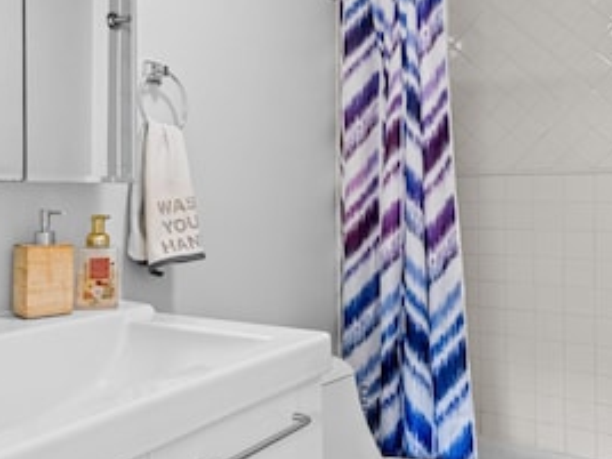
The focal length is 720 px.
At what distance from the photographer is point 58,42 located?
4.52ft

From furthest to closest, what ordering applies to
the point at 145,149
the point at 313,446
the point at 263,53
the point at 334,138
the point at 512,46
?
1. the point at 512,46
2. the point at 334,138
3. the point at 263,53
4. the point at 145,149
5. the point at 313,446

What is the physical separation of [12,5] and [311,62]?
105 centimetres

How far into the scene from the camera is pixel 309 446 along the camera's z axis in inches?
46.3

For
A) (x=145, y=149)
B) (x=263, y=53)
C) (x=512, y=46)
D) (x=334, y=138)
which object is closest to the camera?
(x=145, y=149)

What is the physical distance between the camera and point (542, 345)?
2.76m

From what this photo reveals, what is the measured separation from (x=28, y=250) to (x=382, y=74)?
122cm

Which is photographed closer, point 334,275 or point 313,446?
point 313,446

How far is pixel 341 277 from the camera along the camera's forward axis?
2.28 meters

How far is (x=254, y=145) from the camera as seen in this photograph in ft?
6.28

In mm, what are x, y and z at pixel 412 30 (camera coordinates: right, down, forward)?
(295, -562, 2011)

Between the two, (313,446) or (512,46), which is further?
(512,46)

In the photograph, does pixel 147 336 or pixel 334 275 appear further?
pixel 334 275

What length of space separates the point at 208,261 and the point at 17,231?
0.54 metres

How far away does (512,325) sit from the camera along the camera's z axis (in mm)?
2816

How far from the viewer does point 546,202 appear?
272 cm

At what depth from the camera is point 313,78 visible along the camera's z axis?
2177mm

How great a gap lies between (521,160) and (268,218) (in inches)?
48.6

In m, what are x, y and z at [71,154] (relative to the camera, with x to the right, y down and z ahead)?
(-0.47, -0.15, 1.41)

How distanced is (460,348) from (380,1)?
1024 mm

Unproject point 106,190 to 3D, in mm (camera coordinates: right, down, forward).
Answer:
(-436, -86, 1527)

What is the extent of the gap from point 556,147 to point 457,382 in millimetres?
1128

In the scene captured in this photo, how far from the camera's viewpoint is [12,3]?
1.29 metres
